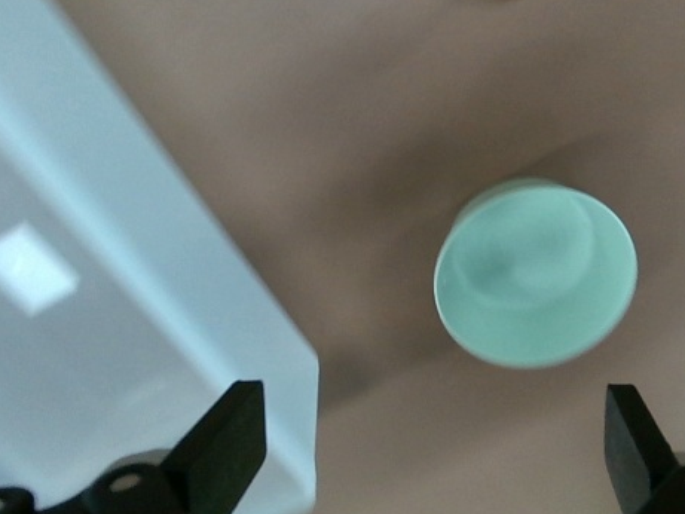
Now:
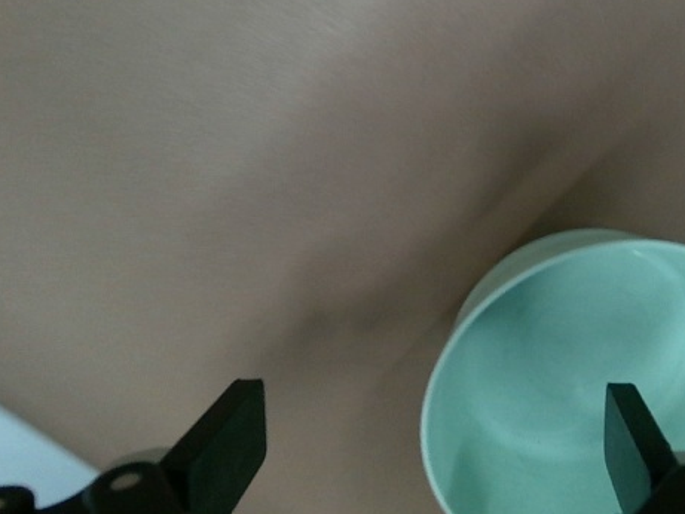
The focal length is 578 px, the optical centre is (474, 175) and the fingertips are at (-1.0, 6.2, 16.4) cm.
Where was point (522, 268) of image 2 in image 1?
[498, 196]
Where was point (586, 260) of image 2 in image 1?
[535, 196]
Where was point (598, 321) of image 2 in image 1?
[536, 235]
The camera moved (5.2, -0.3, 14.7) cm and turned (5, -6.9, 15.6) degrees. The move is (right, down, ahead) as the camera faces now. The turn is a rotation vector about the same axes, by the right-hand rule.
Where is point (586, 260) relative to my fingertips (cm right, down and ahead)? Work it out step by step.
In image 1: (535, 196)
Lens distortion: small
Without the rotation = (535, 196) rotated by (-5, 6.9, -15.6) degrees = (617, 220)
Parallax in y = 220 - 260 = -40 px
Pixels from centre = 220 - 175 = 45 px
Depth = (focal length · move down - pixels from centre · move ahead) / parallax = (578 · (-0.3) - 45 · 14.7) / (-40) = (-173.4 - 661.5) / (-40) = -834.9 / (-40) = 20.9 cm
Right of the camera = (x - centre x) · depth / focal length = (586 - 474) · 20.9 / 578 = 4.0 cm
Down from the camera = (y - centre y) · depth / focal length = (260 - 175) · 20.9 / 578 = 3.1 cm
Offset = (right, down, depth) - fingertips = (4.0, 3.1, 20.9) - (-1.0, 6.2, 16.4) = (5.0, -3.1, 4.5) cm
Between the fingers? no
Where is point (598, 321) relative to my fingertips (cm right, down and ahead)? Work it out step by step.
In image 1: (536, 235)
Lens distortion: small
Without the rotation = (536, 235) rotated by (-5, 6.9, -15.6) degrees = (629, 259)
Parallax in y = 259 - 321 = -62 px
Pixels from centre = 259 - 175 = 84 px
Depth = (focal length · move down - pixels from centre · move ahead) / parallax = (578 · (-0.3) - 84 · 14.7) / (-62) = (-173.4 - 1234.8) / (-62) = -1408.2 / (-62) = 22.7 cm
Right of the camera = (x - centre x) · depth / focal length = (598 - 474) · 22.7 / 578 = 4.9 cm
Down from the camera = (y - centre y) · depth / focal length = (321 - 175) · 22.7 / 578 = 5.7 cm
Offset = (right, down, depth) - fingertips = (4.9, 5.7, 22.7) - (-1.0, 6.2, 16.4) = (5.9, -0.5, 6.3) cm
Between the fingers? no
